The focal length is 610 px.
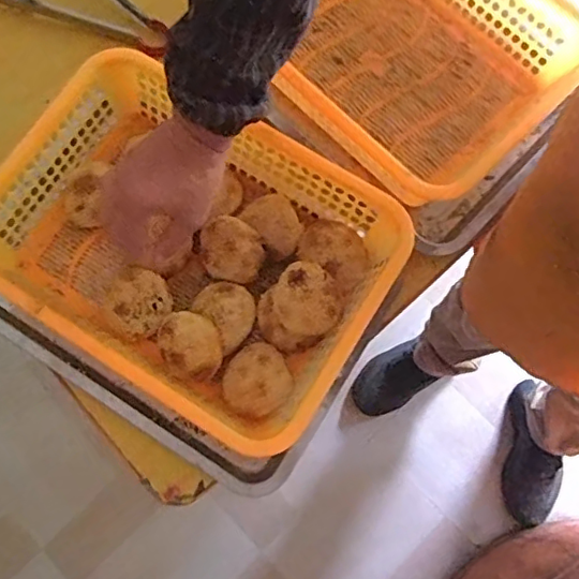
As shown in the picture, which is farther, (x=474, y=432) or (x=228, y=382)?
(x=474, y=432)

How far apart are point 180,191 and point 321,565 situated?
983 millimetres

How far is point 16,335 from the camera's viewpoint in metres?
0.57

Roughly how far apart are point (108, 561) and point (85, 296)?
783mm

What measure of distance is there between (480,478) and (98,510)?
0.78m

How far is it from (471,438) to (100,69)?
103.7cm

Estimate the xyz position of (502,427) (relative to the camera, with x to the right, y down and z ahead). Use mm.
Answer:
(435, 284, 1288)

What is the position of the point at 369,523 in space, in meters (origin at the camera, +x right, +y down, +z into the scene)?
(0.159, 0.473, 1.242)

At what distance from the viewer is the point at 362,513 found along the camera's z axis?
4.087 feet

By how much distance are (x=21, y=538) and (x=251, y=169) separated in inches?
38.25

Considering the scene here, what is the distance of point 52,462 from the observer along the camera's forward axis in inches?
49.12

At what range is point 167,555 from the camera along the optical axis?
1.18 meters

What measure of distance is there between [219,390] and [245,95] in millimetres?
274

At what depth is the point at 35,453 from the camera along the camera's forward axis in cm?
125.4

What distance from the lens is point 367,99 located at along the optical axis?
686 mm

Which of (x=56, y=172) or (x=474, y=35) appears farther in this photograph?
(x=474, y=35)

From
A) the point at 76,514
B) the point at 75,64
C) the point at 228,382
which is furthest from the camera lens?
the point at 76,514

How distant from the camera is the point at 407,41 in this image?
0.71 metres

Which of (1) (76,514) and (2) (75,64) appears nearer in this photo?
(2) (75,64)

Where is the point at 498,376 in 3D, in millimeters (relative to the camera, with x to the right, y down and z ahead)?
(428, 180, 1291)

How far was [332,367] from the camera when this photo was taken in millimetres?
515

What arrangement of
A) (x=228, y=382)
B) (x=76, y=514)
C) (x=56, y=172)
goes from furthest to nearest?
(x=76, y=514) > (x=56, y=172) > (x=228, y=382)

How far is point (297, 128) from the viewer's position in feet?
2.25
